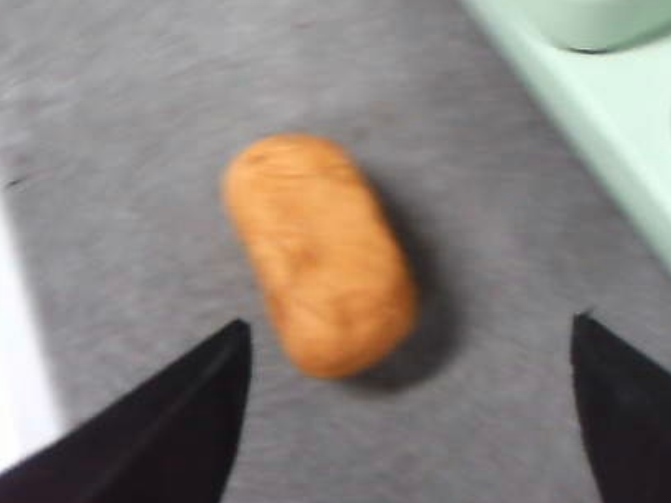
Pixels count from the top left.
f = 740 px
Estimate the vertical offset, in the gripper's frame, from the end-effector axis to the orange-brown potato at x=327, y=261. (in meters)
down 0.041

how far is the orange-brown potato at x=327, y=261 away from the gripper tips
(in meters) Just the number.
0.114

